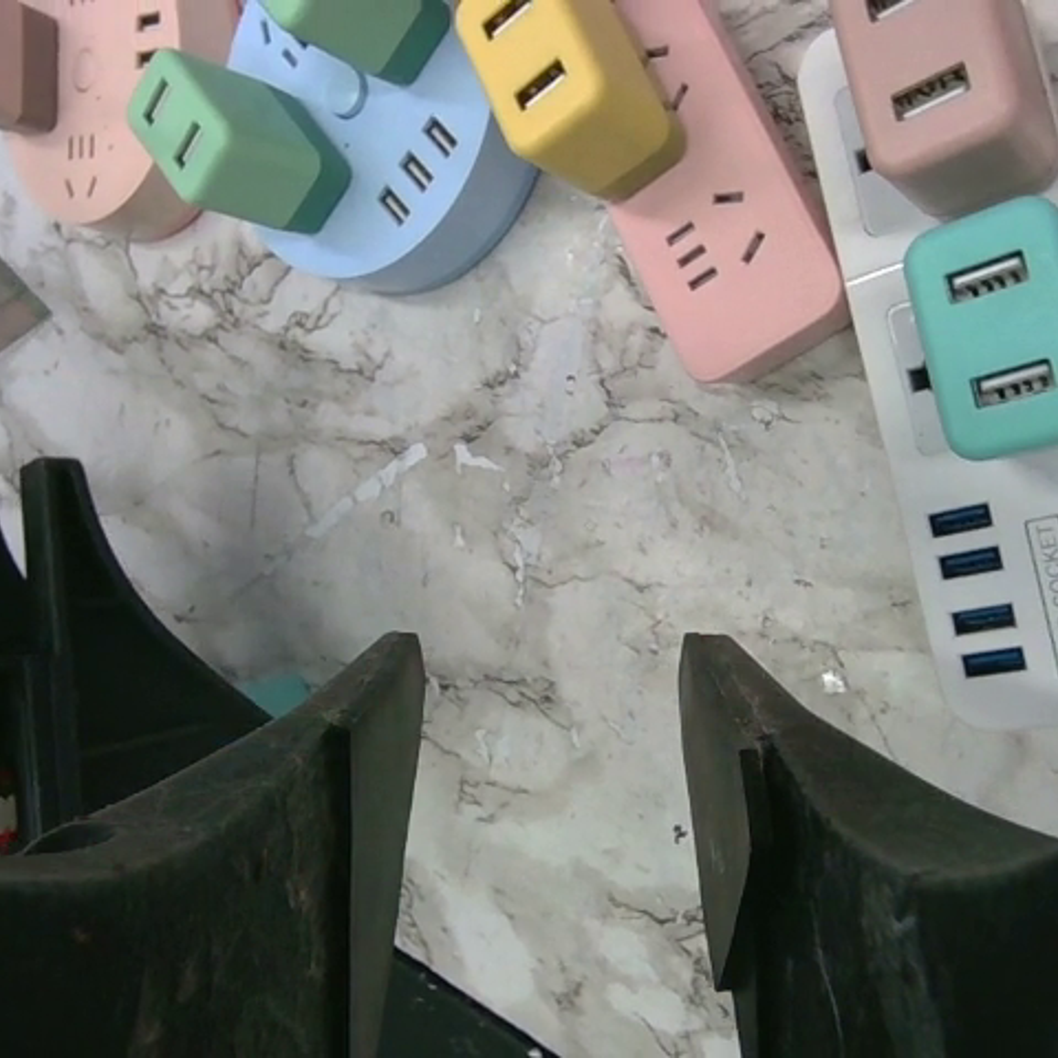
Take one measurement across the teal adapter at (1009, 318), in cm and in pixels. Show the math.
Physical span: about 4.0 cm
Edge pixels: (982, 209), (1043, 448)
Span in the image = sqrt((1043 - 982)^2 + (448 - 209)^2) = 247 px
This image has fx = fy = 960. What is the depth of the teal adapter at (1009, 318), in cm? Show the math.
Depth = focal length * physical span / span in the image = 960 * 4.0 / 247 = 15.5 cm
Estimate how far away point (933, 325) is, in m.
0.159
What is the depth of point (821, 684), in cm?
25.3
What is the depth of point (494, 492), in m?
0.300
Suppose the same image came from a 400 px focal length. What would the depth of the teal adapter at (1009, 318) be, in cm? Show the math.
Depth = focal length * physical span / span in the image = 400 * 4.0 / 247 = 6.5 cm
